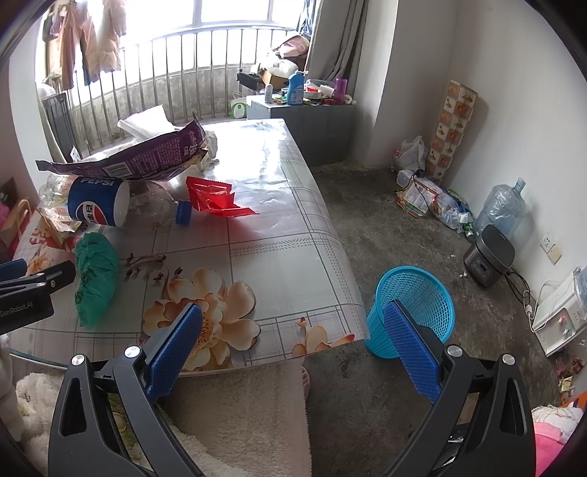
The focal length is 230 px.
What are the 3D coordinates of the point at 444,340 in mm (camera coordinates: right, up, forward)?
(388, -250, 436)

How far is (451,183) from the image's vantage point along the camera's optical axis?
1343mm

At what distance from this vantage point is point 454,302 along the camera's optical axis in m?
0.759

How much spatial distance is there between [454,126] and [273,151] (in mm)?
1328

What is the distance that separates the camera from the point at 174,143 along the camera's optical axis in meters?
0.188

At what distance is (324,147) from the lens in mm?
1307

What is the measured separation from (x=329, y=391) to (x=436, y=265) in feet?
2.439

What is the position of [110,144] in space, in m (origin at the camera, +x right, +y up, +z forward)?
(-1.964, 1.066, 1.689)

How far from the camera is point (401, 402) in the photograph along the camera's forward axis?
20.04 inches

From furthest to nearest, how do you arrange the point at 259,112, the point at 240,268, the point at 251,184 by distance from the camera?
the point at 259,112, the point at 251,184, the point at 240,268

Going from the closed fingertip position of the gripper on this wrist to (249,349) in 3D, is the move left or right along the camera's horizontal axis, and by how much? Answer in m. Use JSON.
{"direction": "left", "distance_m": 0.038}

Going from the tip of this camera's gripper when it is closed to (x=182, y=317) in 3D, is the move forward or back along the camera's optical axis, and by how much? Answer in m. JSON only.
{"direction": "back", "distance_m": 0.039}

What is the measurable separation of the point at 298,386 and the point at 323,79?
1.657 metres

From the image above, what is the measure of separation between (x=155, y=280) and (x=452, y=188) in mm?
1828

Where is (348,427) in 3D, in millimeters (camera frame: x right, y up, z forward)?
(163, -530, 467)

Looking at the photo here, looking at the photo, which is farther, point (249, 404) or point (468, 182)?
point (468, 182)

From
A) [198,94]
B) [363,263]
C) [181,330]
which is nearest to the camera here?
[181,330]

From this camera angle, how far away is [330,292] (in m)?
0.224

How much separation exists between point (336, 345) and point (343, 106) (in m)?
1.336

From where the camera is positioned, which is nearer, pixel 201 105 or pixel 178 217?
pixel 178 217

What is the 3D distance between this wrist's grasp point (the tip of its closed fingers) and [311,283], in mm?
103

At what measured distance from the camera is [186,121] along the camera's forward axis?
1.998 metres

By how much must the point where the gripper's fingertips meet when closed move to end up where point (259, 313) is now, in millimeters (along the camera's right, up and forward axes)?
(-31, -30, 73)

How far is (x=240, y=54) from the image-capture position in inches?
65.33

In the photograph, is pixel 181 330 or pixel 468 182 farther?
pixel 468 182

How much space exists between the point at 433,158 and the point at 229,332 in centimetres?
163.5

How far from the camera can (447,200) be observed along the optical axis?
1.120m
